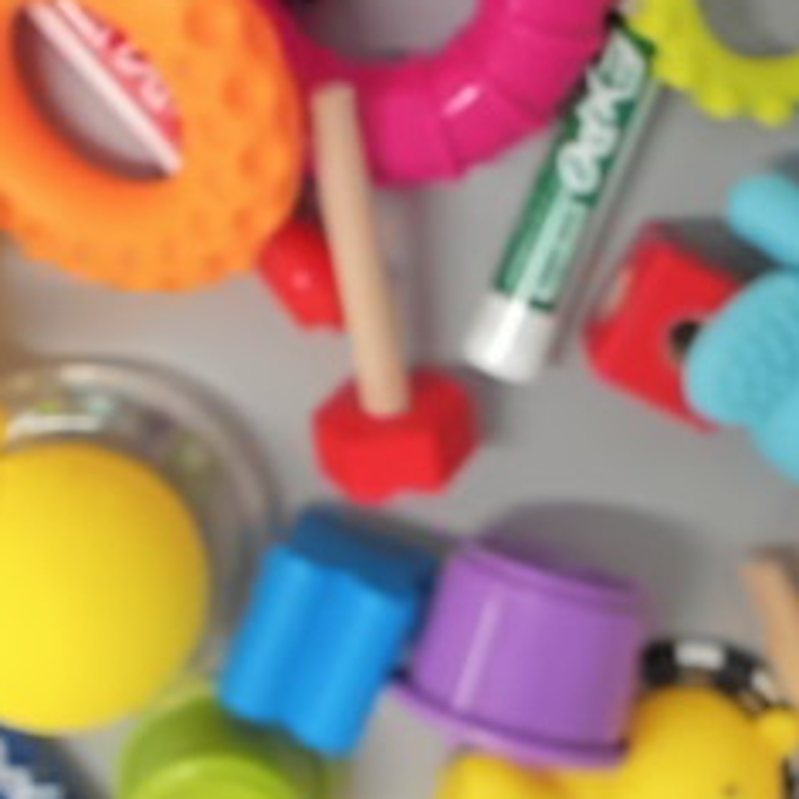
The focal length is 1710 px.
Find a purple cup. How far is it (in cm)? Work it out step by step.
Pixel: (523, 672)
Edge pixels: (425, 632), (638, 688)
Apparent size = √((638 - 425)² + (688 - 632)²) = 220 px
Physical size ≈ 4.9 cm
Depth = focal length × physical size / apparent size = 1710 × 4.9 / 220 = 38.1 cm
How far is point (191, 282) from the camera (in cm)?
36.2
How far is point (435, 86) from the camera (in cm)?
35.6
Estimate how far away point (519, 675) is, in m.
0.370
